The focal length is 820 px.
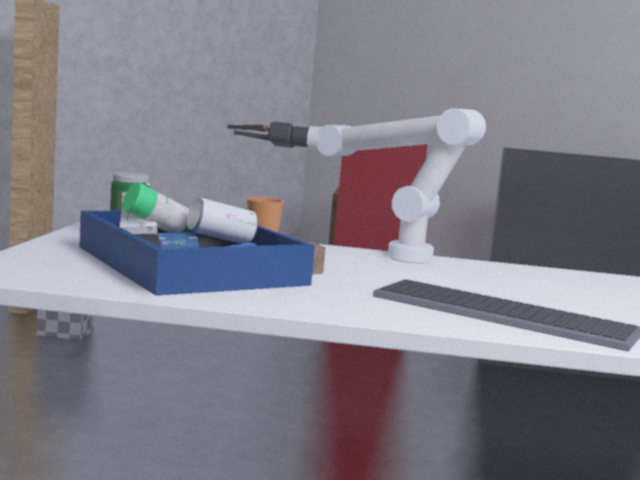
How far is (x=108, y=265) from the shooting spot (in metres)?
1.511

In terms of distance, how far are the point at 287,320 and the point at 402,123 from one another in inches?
28.56

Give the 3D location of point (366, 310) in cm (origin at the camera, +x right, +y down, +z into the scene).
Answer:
(7.6, 11.6, 135.4)

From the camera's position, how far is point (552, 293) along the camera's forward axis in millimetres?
1610

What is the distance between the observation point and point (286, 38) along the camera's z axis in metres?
5.096

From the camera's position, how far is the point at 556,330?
1292 millimetres

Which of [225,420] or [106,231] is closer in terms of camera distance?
[106,231]

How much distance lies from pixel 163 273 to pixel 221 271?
104 millimetres

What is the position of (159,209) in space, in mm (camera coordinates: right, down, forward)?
(-303, -58, 1555)

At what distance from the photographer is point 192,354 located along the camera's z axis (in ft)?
10.699

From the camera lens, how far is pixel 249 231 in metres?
1.572

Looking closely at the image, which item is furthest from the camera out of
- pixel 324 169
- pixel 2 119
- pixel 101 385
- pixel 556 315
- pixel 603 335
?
pixel 324 169

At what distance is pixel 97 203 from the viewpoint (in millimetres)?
4550

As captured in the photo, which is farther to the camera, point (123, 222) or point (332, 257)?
point (332, 257)

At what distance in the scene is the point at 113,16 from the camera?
440.6 cm

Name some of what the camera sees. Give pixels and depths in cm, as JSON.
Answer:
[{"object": "keyboard", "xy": [513, 314], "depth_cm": 134.3}, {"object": "can", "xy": [222, 221], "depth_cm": 154.1}]

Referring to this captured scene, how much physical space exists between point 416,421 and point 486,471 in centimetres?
38.4

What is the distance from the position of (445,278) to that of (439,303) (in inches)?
11.05
